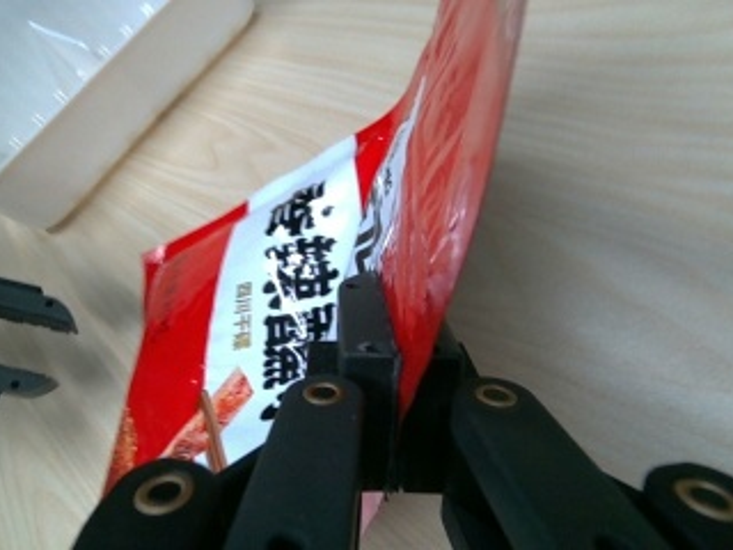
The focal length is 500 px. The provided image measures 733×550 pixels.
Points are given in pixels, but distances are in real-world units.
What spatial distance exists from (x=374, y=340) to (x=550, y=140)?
142mm

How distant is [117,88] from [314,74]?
0.119m

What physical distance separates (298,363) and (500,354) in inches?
2.61

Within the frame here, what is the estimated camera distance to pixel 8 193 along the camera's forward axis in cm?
26.7

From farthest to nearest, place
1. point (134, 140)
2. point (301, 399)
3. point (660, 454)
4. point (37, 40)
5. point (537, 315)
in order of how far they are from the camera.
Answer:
1. point (37, 40)
2. point (134, 140)
3. point (537, 315)
4. point (660, 454)
5. point (301, 399)

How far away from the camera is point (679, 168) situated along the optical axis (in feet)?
0.548

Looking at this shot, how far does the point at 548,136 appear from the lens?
194 millimetres

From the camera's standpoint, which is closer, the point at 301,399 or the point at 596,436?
the point at 301,399

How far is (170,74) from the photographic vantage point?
1.008 ft

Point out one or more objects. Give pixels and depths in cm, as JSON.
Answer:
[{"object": "red packet", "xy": [303, 310], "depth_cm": 17.9}, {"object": "bench", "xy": [670, 207], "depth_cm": 16.1}]

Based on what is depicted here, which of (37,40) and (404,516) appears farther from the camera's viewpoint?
(37,40)

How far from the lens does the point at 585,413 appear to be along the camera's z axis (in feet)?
0.463

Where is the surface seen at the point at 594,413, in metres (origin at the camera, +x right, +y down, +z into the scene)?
(0.062, 0.038, 0.140)

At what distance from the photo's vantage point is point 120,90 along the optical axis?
287 mm

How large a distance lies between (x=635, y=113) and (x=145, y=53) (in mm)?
262

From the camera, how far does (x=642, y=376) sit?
14.0 centimetres

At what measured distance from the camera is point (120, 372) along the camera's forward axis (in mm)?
220

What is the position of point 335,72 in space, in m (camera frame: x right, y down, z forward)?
(-0.017, -0.111, 0.272)
